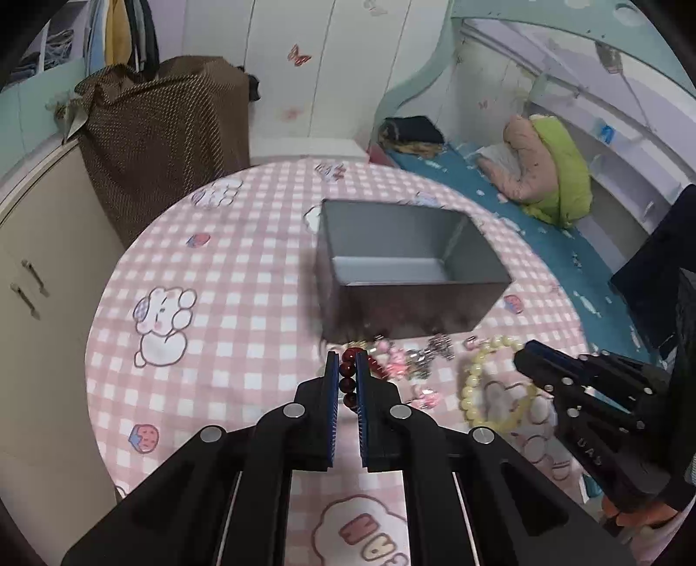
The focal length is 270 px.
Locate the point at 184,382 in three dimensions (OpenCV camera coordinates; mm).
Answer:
(-119, 65, 159)

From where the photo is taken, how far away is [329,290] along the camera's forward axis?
169 mm

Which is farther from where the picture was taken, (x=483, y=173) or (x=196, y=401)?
(x=483, y=173)

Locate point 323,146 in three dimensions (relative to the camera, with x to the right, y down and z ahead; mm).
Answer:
(-140, -780, 1292)

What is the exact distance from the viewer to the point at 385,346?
0.202 meters

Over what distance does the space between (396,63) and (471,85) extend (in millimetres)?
541

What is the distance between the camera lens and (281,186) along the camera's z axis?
0.342 m

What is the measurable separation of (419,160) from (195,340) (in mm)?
1388

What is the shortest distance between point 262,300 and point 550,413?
0.287 meters

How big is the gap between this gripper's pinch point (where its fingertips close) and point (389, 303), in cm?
5.8

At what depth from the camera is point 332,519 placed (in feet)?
0.393

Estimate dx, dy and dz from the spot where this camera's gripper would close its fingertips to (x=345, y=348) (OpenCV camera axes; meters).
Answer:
(-0.003, 0.008, 0.073)

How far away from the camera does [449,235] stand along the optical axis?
26.1cm

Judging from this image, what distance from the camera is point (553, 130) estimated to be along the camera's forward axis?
0.950 metres

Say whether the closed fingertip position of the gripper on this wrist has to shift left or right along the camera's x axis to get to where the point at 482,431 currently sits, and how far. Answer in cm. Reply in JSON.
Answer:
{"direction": "right", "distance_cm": 3.7}

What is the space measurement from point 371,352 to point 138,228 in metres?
0.975

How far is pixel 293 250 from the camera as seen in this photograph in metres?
0.263

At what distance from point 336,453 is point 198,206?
31.5cm

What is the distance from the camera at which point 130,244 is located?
2.507 ft

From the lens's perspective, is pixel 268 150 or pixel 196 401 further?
pixel 268 150

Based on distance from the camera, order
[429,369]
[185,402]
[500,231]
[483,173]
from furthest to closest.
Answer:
[483,173] > [500,231] > [429,369] > [185,402]

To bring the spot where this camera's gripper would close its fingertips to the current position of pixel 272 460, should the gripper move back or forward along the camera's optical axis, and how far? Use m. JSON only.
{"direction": "back", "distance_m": 0.078}

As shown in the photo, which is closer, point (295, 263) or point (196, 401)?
point (196, 401)

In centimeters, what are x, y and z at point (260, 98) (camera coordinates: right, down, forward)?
(-44.4, -96.5, 103.1)

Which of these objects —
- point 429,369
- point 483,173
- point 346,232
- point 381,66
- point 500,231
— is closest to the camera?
point 429,369

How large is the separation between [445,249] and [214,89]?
76.1 centimetres

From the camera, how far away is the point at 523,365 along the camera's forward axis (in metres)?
0.155
